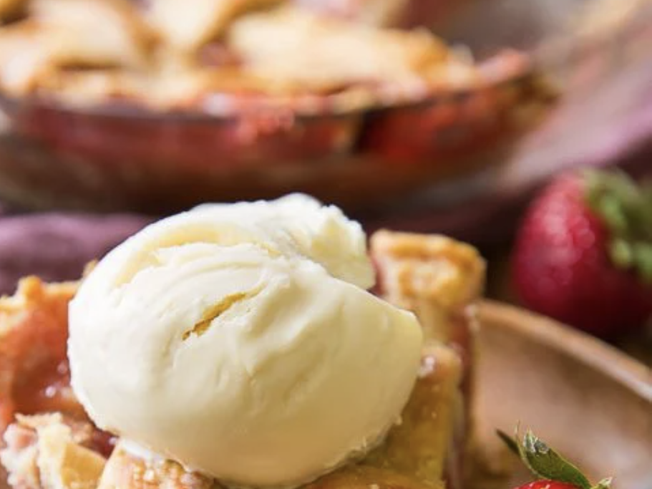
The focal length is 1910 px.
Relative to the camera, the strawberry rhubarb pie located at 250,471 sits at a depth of 33.6 cm.
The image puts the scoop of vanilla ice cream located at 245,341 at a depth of 32.6 cm.
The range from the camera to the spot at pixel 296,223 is 34.6 cm.
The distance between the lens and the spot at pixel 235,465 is 33.4 cm.
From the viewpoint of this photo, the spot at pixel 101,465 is 35.0 cm away.
